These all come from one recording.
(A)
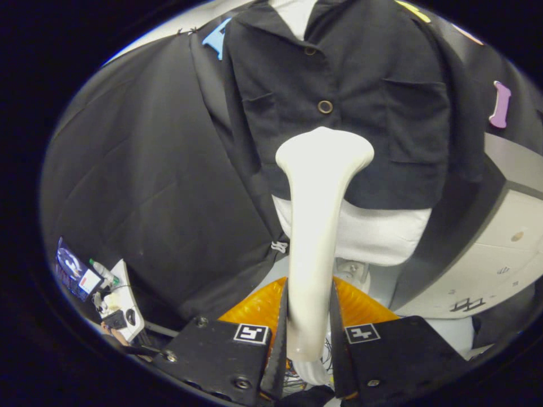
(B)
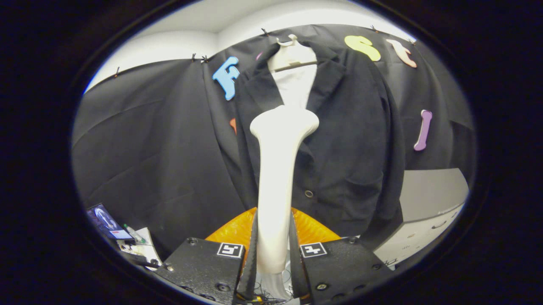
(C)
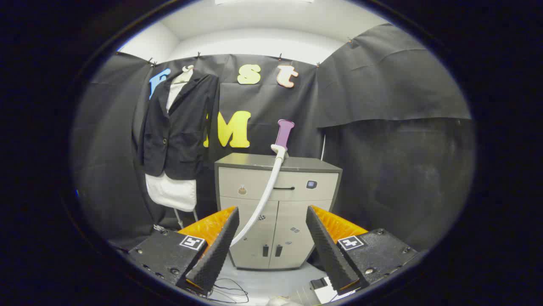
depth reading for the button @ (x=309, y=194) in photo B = 12.8 in.
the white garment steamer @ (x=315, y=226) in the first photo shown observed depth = 5.1 in.
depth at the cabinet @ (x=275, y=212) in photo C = 20.4 in.
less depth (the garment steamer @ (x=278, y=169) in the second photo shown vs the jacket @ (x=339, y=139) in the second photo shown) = The garment steamer.
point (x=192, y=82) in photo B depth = 28.5 in.
